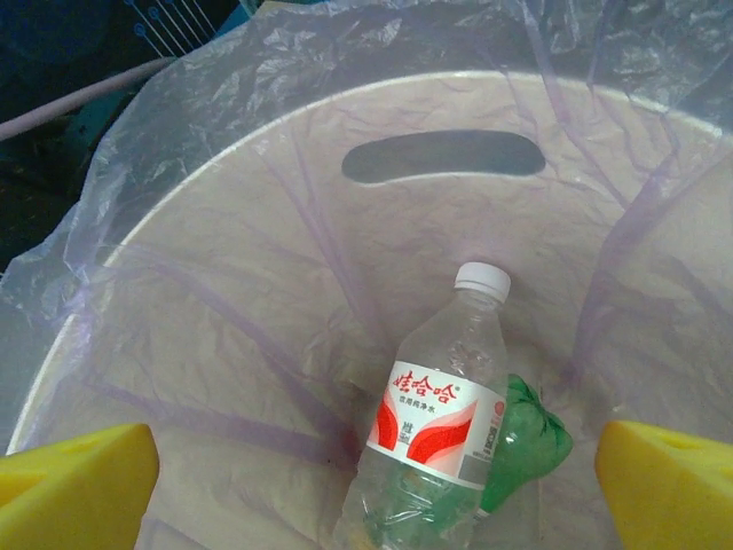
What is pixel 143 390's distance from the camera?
0.20 meters

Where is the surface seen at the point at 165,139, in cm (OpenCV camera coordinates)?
(-7.7, -5.3, 16.9)

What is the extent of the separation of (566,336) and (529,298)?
1.51 inches

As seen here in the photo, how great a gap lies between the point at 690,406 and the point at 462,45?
187 millimetres

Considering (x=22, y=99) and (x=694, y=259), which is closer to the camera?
(x=694, y=259)

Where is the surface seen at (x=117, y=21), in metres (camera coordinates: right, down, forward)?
(-0.381, -0.392, 0.673)

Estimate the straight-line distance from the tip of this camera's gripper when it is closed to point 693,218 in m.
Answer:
0.12

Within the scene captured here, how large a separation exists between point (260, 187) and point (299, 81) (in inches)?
1.97

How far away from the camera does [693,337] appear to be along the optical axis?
17.5 cm

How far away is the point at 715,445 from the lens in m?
0.08

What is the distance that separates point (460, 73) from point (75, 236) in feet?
0.50

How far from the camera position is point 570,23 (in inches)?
5.03

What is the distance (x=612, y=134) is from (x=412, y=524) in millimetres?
188

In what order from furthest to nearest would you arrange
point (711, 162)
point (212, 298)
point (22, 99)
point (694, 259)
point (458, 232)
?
1. point (22, 99)
2. point (458, 232)
3. point (212, 298)
4. point (694, 259)
5. point (711, 162)

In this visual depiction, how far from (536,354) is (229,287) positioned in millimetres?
241

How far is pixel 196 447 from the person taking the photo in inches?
8.94

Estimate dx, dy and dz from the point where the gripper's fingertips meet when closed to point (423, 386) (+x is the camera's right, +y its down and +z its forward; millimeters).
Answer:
(27, 21, 139)

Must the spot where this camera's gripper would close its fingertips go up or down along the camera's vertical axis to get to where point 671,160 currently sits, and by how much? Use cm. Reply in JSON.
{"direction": "up", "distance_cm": 7.0}

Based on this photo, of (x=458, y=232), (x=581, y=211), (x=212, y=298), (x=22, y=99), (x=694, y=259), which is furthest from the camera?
(x=22, y=99)

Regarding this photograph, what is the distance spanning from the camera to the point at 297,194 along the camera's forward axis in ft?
0.68

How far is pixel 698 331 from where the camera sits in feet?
0.56

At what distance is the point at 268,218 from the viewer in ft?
0.70

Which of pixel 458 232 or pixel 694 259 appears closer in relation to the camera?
pixel 694 259

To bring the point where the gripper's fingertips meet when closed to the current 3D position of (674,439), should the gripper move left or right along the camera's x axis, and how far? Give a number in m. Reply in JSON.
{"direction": "right", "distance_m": 0.054}

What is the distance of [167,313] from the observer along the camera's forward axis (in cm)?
20.5

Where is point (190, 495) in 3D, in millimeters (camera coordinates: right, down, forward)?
(-87, 106, 218)
